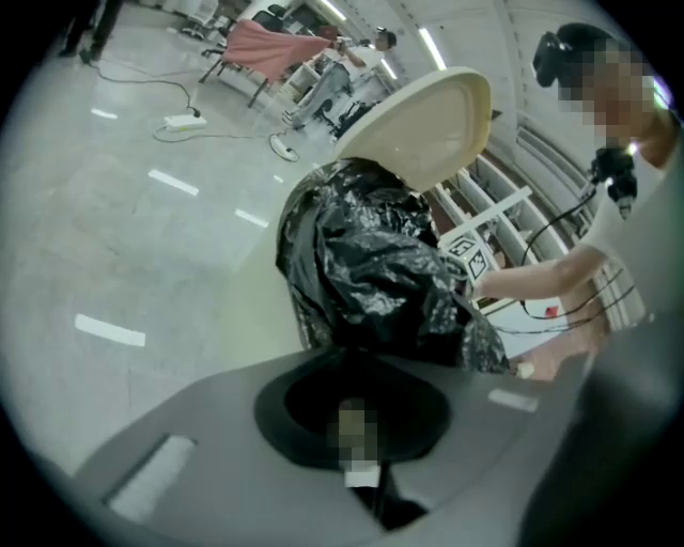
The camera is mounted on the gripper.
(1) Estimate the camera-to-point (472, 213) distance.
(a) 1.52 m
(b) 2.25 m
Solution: (b) 2.25 m
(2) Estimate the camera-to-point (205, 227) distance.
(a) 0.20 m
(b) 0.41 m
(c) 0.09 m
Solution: (b) 0.41 m
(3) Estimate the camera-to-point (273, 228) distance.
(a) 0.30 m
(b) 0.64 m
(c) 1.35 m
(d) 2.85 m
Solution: (b) 0.64 m
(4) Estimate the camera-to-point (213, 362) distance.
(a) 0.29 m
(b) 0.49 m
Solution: (a) 0.29 m
